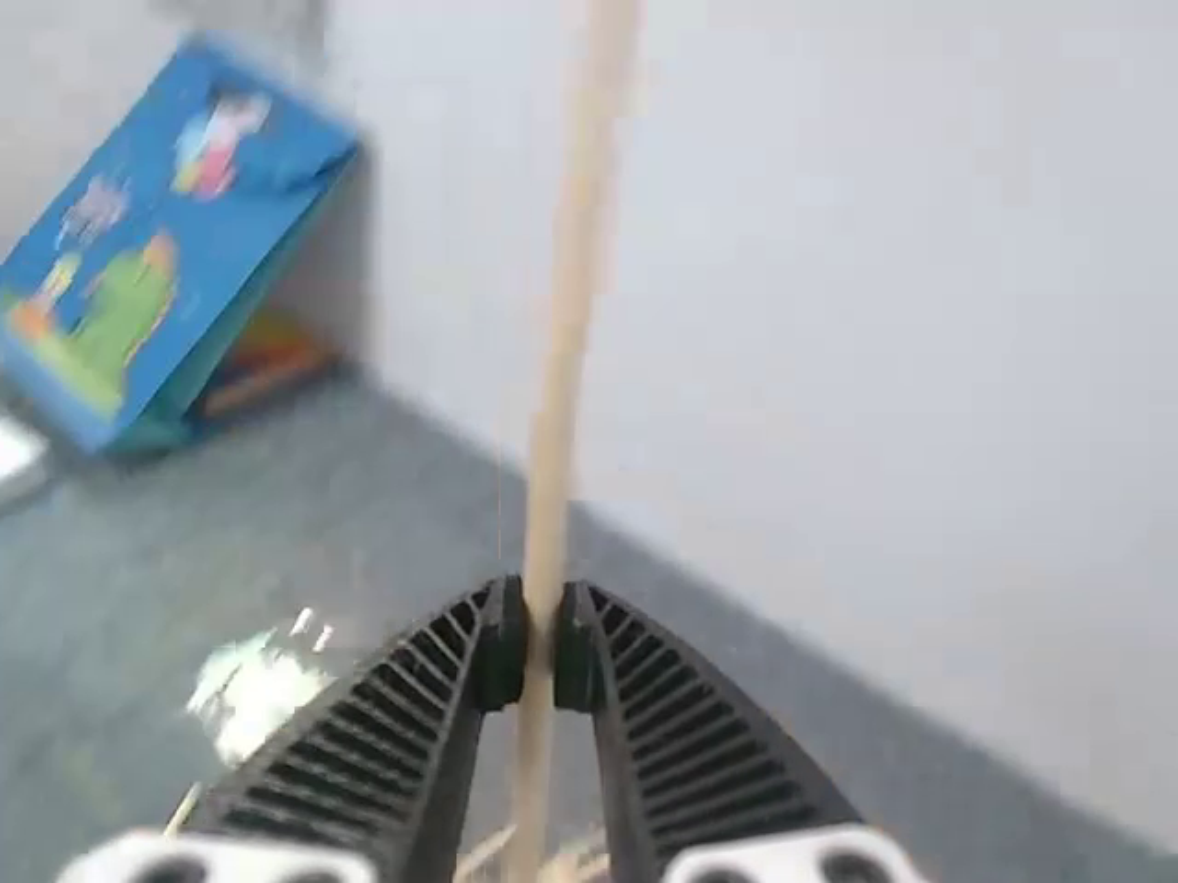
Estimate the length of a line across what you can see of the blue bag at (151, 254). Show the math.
True span ≈ 29.8 cm
Edges: (48, 427), (261, 71)
Apparent span = √((261 − 48)² + (427 − 71)²) = 415 px
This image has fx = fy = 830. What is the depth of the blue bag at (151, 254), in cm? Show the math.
Distance = focal length × true span ÷ apparent span = 830 × 29.8 ÷ 415 = 59.6 cm
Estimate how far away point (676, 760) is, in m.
0.09
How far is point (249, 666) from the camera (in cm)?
45.0
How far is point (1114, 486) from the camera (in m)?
0.41
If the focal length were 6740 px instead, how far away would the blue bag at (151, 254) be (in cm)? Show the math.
Distance = focal length × true span ÷ apparent span = 6740 × 29.8 ÷ 415 = 484.0 cm
